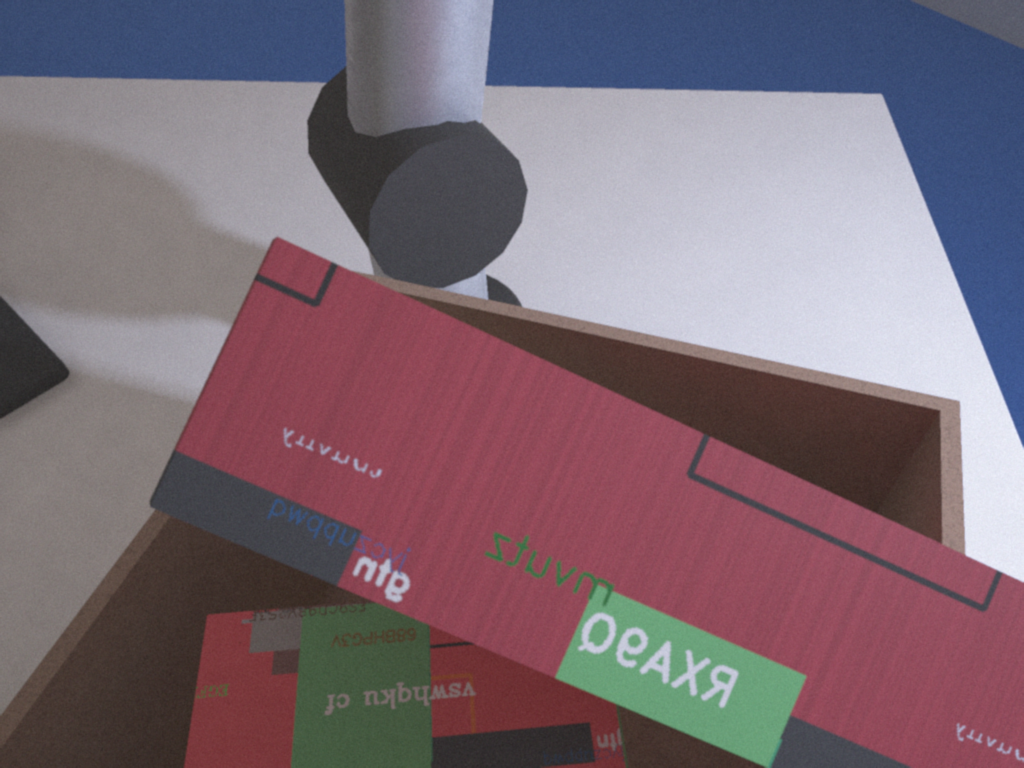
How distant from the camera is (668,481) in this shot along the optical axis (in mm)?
149

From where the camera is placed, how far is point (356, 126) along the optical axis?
41.9 centimetres

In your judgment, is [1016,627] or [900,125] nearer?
[1016,627]

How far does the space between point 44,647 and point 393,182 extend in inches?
13.35

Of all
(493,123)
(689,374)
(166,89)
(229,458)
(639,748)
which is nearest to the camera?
(229,458)

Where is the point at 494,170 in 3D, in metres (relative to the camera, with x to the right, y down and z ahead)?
(-0.010, -0.120, 0.424)

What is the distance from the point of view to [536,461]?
0.480ft

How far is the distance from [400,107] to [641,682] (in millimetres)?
332

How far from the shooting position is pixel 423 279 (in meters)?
0.453

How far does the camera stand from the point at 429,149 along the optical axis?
394 mm

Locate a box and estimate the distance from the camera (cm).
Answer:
[590, 535], 14.7 cm

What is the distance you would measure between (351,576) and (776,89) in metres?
2.768

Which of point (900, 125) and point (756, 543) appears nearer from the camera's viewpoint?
point (756, 543)

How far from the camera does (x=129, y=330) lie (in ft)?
2.025

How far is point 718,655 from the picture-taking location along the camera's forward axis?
0.150 m

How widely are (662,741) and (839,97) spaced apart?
70.1 cm

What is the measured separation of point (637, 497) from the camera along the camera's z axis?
0.148 metres

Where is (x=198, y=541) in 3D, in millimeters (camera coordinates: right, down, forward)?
(-133, 67, 322)
